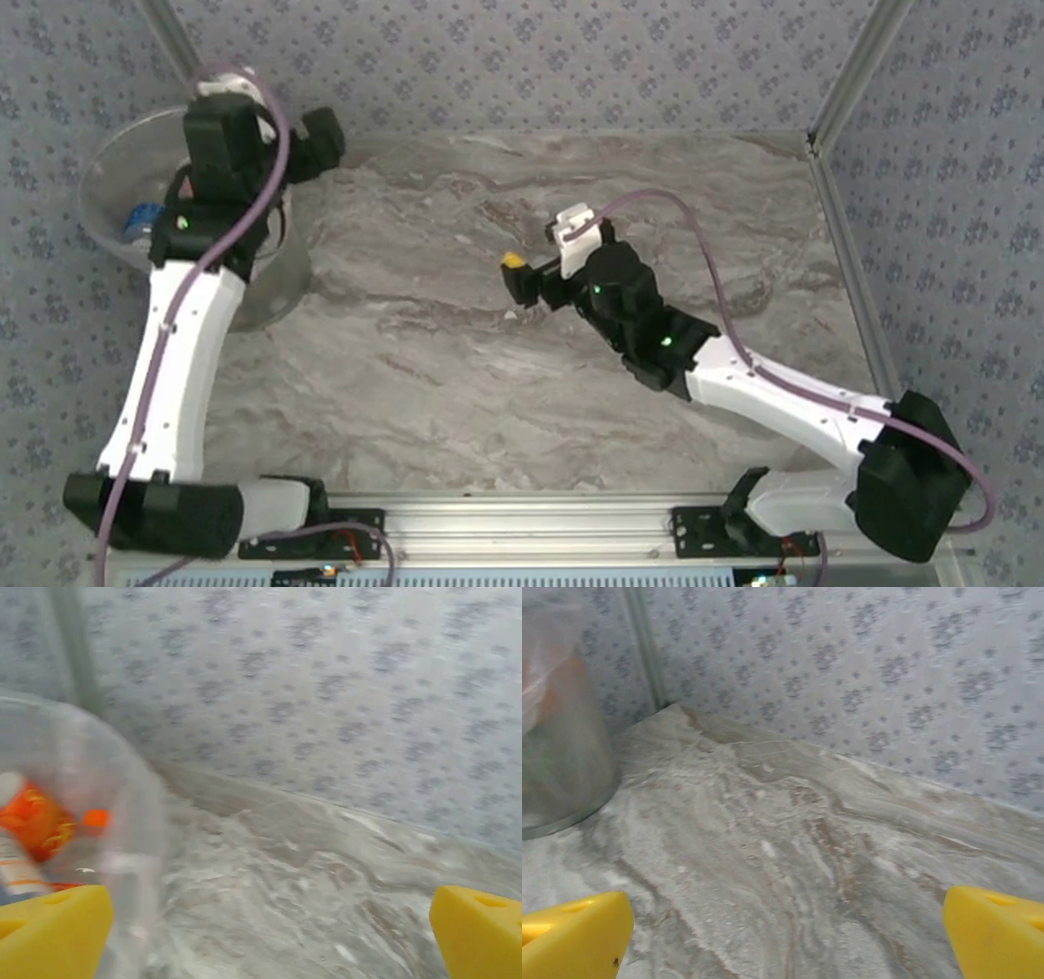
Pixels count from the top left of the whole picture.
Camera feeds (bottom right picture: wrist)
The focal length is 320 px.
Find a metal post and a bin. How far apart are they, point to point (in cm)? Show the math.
Metal post: at (644, 644), depth ≈ 71.2 cm
Bin: at (559, 742), depth ≈ 40.1 cm
Gap in the image plane ≈ 26.3 cm
Depth gap = 71.2 − 40.1 = 31.1 cm
Straight-line distance = √(gap in the image plane² + depth gap²) = √(26.3² + 31.1²) = 40.7 cm
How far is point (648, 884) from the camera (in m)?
0.389
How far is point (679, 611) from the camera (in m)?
0.636
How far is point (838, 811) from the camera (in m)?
0.484
